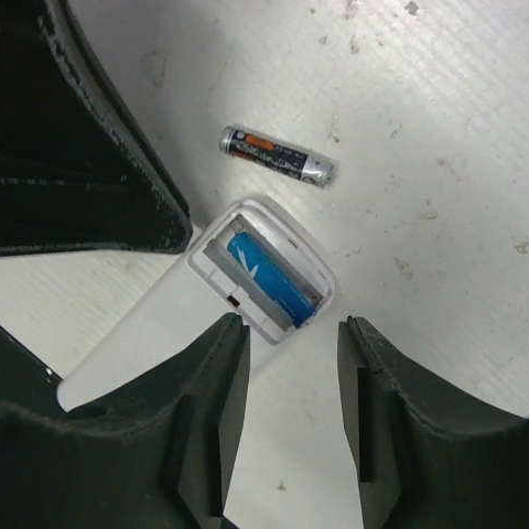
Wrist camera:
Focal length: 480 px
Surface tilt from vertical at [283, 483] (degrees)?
90
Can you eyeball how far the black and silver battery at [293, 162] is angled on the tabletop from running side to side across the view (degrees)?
16
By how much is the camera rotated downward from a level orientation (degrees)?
68
